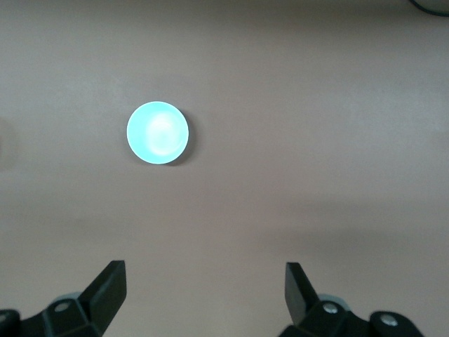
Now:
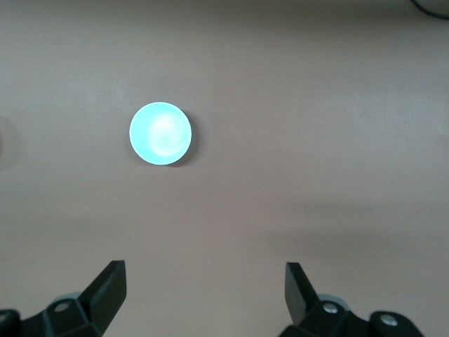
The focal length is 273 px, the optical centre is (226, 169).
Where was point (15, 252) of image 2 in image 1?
[14, 252]
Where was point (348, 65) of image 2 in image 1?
[344, 63]
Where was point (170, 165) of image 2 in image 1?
[168, 164]
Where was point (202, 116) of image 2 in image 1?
[199, 115]
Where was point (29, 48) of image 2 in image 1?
[26, 49]
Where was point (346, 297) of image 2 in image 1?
[345, 294]
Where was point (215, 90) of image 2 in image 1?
[212, 89]
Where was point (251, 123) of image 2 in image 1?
[248, 121]
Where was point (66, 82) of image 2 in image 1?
[63, 82]
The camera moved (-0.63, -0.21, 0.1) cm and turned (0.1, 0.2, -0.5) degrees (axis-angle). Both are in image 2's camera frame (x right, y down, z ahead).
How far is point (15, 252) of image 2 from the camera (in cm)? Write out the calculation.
In image 1: (14, 252)
Lens distortion: small
Corrected for the turn = (14, 252) rotated by (-0.1, -0.2, 0.5) degrees = (12, 251)
Disparity in x = 12 - 15 = -3 px, too small to triangulate
Depth: about 59.2 cm
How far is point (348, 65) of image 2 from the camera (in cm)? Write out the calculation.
In image 1: (344, 63)
Lens distortion: small
Corrected for the turn = (344, 63) rotated by (-0.1, -0.2, 0.5) degrees = (344, 65)
Disparity in x = 344 - 348 = -4 px, too small to triangulate
Depth: about 54.5 cm
